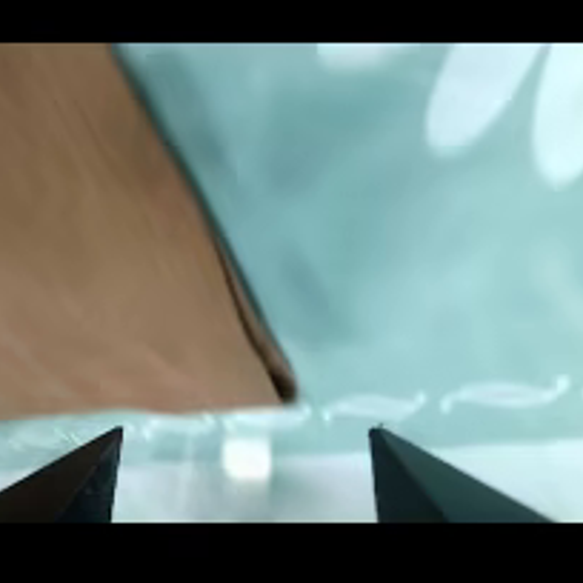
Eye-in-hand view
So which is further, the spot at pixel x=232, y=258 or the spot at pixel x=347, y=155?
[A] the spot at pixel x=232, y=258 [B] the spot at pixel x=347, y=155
A
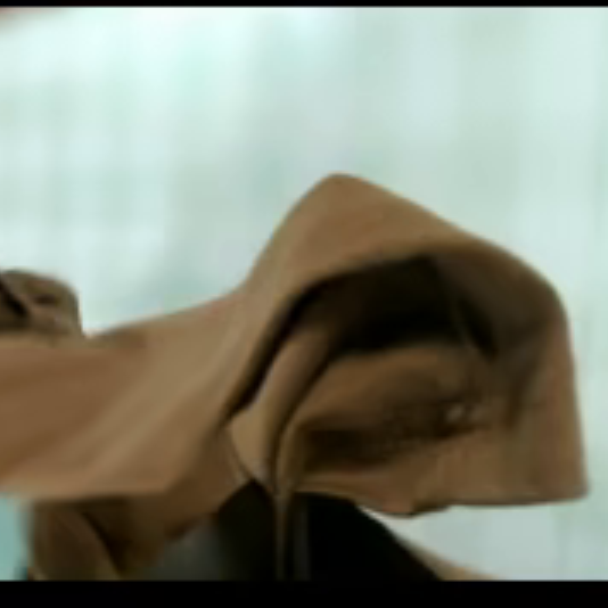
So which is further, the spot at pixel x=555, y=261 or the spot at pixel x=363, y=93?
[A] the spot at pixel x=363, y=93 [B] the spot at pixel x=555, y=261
A
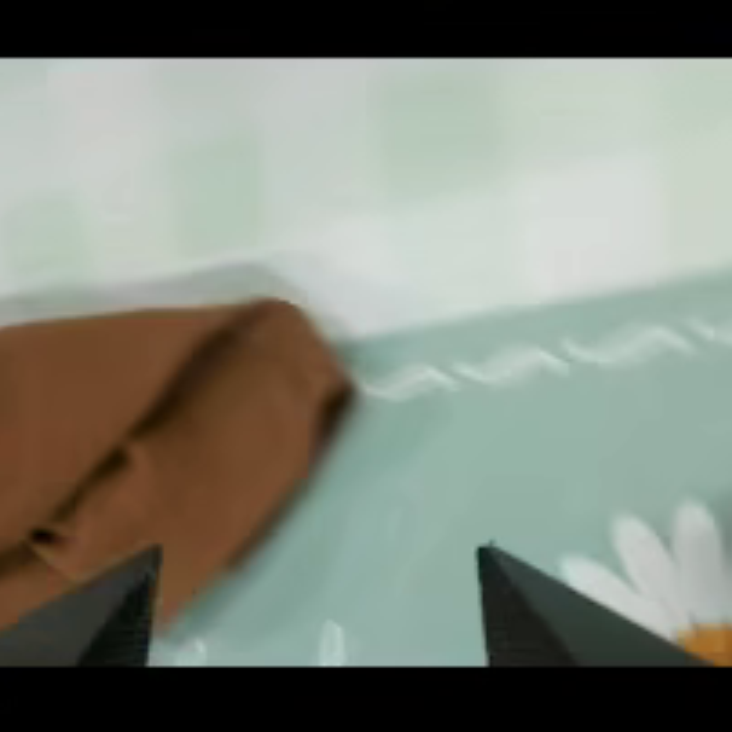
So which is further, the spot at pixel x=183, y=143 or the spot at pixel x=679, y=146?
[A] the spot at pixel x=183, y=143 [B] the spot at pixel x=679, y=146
A
